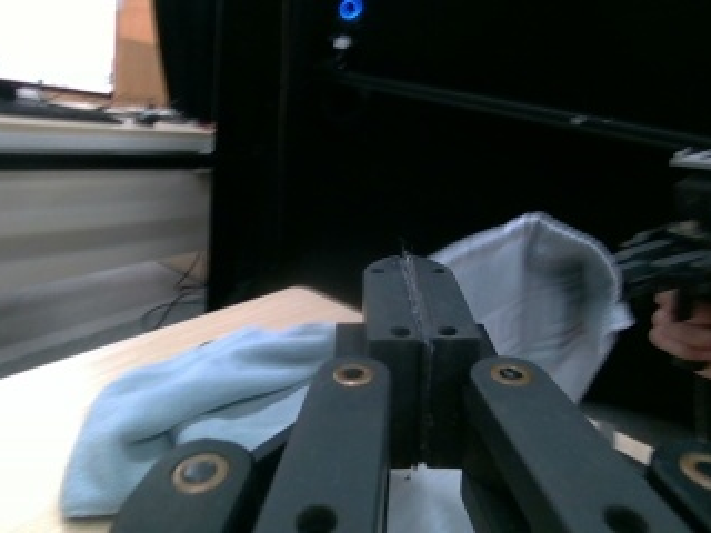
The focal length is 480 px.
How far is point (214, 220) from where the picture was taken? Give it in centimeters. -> 154.6 centimeters
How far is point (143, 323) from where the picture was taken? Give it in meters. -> 1.872 meters
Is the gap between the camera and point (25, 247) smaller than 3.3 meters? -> Yes
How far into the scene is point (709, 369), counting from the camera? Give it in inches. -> 14.3 inches
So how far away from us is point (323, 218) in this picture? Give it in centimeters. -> 165.6 centimeters
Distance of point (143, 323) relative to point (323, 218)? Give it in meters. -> 0.838 meters
